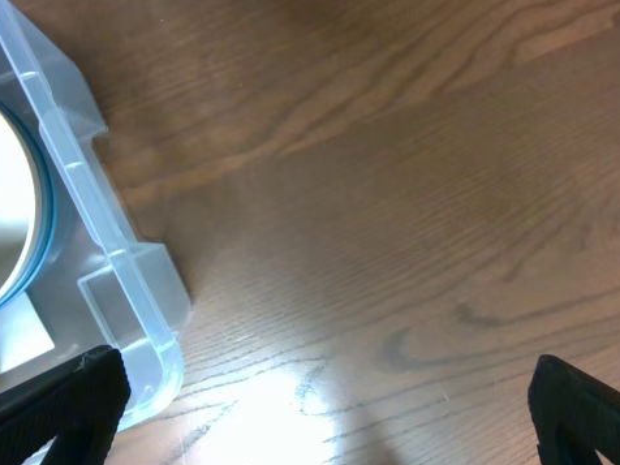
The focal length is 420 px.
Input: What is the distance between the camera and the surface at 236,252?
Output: 35.8 cm
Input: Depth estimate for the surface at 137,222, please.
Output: 35.3 cm
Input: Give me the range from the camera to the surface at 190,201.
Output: 35.4 cm
